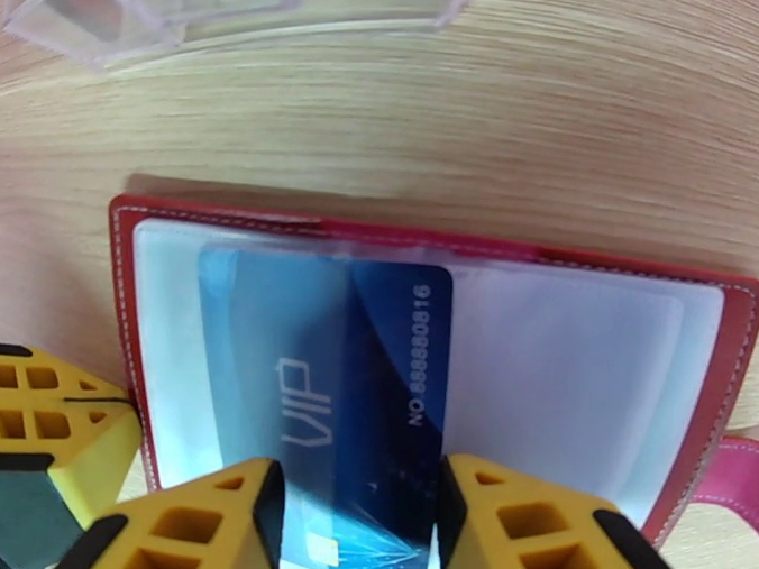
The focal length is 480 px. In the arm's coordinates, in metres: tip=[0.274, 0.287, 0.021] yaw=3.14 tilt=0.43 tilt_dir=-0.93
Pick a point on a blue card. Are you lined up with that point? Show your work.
Blue card: pixel (382, 363)
Spot straight below the gripper: (363, 476)
Gap right in the image ≈ 0.004 m
Gap up in the image ≈ 0.029 m
Image right, in the arm's axes = (cos(yaw), sin(yaw)) = (cos(3.14), sin(3.14)) = (-1.000, 0.002)
Image up, in the arm's axes = (-sin(yaw), cos(yaw)) = (-0.002, -1.000)
Move = gap right * image right + gap up * image up = 0.004 * (-1.000, 0.002) + 0.029 * (-0.002, -1.000) = (-0.004, -0.029) m
New position = tip + move = (0.274, 0.287) + (-0.004, -0.029) = (0.270, 0.258) m
Length of the move = sqrt((-0.004)^2 + (-0.029)^2) = 0.029 m
Lined up (within 0.02 m)? 0.029 >= 0.02, so no
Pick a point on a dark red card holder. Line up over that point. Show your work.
Dark red card holder: pixel (227, 217)
Spot straight below the gripper: (363, 476)
Gap right in the image ≈ -0.033 m
Gap up in the image ≈ 0.053 m
Image right, in the arm's axes = (cos(yaw), sin(yaw)) = (cos(3.14), sin(3.14)) = (-1.000, 0.002)
Image up, in the arm's axes = (-sin(yaw), cos(yaw)) = (-0.002, -1.000)
Move = gap right * image right + gap up * image up = -0.033 * (-1.000, 0.002) + 0.053 * (-0.002, -1.000) = (0.033, -0.053) m
New position = tip + move = (0.274, 0.287) + (0.033, -0.053) = (0.307, 0.234) m
Length of the move = sqrt(0.033^2 + (-0.053)^2) = 0.062 m
Lined up before moving (within 0.02 m)? 0.062 >= 0.02, so no
